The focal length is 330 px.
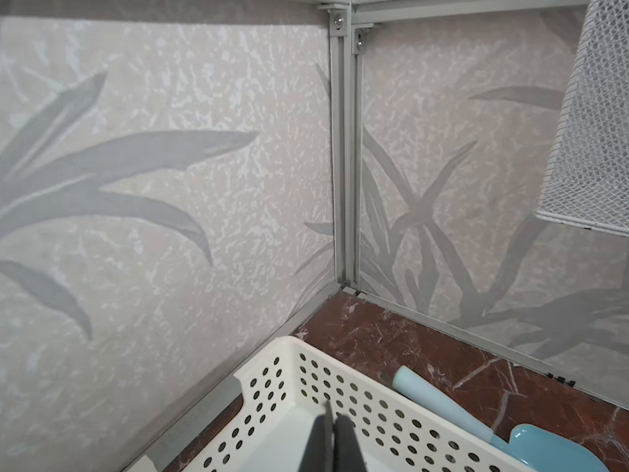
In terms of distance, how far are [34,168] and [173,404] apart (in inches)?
10.21

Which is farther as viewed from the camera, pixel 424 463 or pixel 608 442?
pixel 608 442

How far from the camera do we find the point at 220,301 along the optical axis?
1.308ft

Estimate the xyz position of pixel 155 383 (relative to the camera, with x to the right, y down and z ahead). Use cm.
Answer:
(-16.4, 14.4, 35.0)

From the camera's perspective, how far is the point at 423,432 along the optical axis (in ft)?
0.843

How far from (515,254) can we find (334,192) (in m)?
0.270

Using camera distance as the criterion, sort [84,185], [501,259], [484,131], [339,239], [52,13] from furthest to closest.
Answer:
[339,239]
[501,259]
[484,131]
[84,185]
[52,13]

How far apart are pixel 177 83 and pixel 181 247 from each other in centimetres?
14.3

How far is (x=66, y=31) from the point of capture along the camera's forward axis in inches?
9.32

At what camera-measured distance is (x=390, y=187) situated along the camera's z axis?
49.4cm

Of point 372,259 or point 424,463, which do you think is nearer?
point 424,463

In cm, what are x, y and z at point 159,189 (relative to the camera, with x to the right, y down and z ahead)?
(-14.1, -3.9, 31.2)

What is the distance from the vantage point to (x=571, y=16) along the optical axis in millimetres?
306

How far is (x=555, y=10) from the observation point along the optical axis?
0.302 m

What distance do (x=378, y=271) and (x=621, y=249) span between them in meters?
0.321

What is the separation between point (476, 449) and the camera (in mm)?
229

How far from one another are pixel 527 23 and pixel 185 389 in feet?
1.704

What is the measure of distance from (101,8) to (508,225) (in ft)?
1.488

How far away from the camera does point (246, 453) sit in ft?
1.010

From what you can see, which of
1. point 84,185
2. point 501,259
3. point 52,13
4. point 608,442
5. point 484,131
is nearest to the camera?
point 52,13

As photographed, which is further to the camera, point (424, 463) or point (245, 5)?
point (245, 5)

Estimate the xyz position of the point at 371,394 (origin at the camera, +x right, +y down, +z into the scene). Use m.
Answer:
(0.050, 0.129, 0.280)

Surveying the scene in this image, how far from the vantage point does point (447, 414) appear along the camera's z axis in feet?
1.028
